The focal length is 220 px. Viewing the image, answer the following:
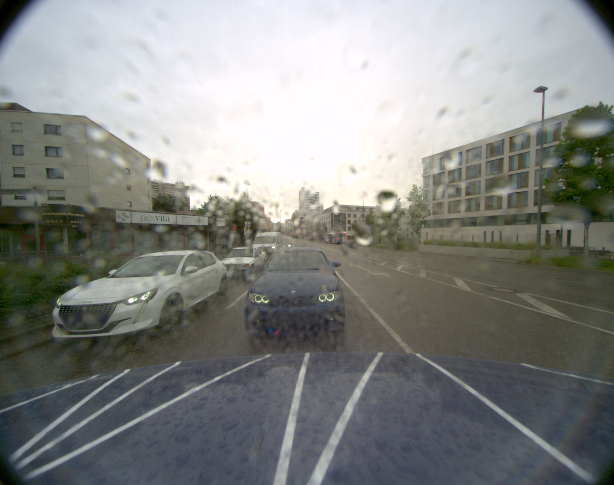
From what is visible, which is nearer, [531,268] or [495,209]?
[531,268]

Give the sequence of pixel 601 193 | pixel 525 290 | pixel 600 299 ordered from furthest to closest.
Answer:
1. pixel 601 193
2. pixel 525 290
3. pixel 600 299

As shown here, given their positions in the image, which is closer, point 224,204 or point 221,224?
point 221,224

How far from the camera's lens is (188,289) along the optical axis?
472 cm

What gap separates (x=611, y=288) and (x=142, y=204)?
52.8 m

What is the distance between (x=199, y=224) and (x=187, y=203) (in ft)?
214

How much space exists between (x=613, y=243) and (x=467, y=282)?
143 ft

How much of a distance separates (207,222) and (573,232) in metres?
51.7

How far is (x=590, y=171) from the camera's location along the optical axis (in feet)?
33.9

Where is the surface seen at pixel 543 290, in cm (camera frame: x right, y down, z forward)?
(730, 141, 669)

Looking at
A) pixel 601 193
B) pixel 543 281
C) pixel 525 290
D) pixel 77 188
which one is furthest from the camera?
pixel 77 188

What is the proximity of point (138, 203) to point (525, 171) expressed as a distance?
6727 cm

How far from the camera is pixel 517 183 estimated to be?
37747mm

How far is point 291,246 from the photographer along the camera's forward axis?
112 feet

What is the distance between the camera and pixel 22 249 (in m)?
14.6

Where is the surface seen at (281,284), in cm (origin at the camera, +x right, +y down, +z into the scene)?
(-49, 73, 401)

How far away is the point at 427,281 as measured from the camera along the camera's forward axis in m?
8.19

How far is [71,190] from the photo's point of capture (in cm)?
2767

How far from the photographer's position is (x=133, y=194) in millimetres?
37220

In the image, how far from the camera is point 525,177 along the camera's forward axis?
3762 centimetres

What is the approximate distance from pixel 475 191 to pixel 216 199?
52440 mm

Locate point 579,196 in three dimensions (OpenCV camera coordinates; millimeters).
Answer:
(13290, -2344, 10550)
